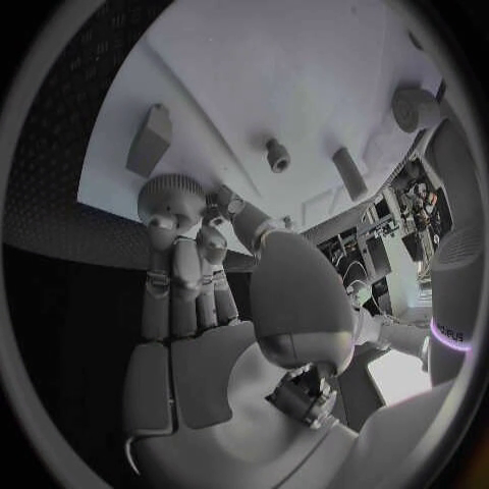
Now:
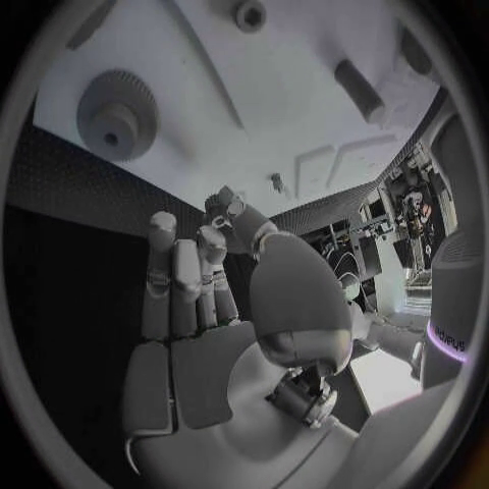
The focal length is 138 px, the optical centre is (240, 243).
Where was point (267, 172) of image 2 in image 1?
[279, 216]
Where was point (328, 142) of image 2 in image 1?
[328, 187]
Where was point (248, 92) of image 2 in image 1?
[269, 181]
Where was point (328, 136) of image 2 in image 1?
[328, 184]
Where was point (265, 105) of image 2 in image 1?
[281, 184]
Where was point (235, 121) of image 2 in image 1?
[258, 193]
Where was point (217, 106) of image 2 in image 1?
[245, 187]
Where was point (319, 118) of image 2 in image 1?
[320, 178]
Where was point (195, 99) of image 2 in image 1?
[229, 185]
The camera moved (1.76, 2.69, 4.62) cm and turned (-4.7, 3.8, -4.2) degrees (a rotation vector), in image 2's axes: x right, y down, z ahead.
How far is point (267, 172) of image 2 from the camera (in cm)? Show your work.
Same point in image 1: (279, 216)
Lens distortion: too large to triangulate
Estimated depth ≈ 17.3 cm
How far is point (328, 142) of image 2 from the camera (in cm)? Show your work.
Same point in image 1: (328, 187)
Lens distortion: too large to triangulate
Estimated depth ≈ 12.7 cm
